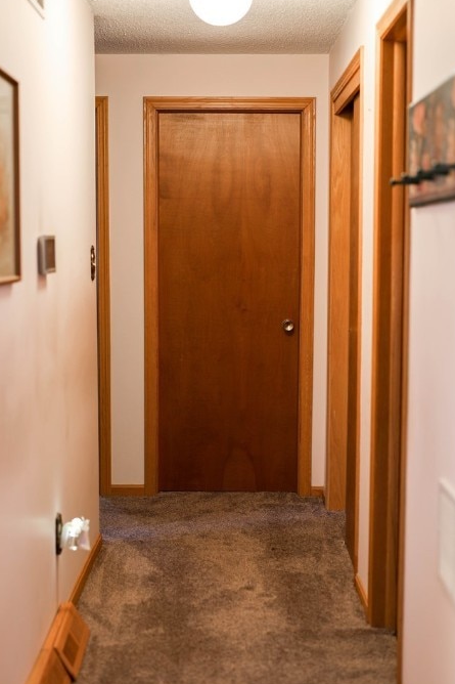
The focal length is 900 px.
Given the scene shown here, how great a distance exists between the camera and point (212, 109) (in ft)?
15.2

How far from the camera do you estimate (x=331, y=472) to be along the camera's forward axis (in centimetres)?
451

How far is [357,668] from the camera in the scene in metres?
2.79

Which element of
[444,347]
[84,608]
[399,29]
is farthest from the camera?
[84,608]

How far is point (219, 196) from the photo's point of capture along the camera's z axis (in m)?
4.72

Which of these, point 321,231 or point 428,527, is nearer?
point 428,527

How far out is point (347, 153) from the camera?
14.5ft

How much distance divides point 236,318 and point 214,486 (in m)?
0.92

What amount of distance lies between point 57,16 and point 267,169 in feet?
6.22

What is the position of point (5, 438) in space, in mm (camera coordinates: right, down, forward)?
(-550, 239, 2224)

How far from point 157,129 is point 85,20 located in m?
1.12

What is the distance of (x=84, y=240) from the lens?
3564 mm

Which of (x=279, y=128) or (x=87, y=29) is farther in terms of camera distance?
(x=279, y=128)

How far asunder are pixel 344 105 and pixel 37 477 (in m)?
2.32

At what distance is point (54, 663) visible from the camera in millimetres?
2625

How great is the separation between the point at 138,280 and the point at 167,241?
255 mm

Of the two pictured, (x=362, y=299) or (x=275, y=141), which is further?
(x=275, y=141)

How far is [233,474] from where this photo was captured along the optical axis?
16.0 ft

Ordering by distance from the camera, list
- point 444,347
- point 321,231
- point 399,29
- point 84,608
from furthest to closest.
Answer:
point 321,231 > point 84,608 > point 399,29 > point 444,347

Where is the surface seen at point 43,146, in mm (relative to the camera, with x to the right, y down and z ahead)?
(-562, -594, 2750)

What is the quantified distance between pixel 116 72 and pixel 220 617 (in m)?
2.79

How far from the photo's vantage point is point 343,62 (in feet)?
13.2

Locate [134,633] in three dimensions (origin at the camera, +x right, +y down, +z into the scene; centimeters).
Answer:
(-32, 99, 306)
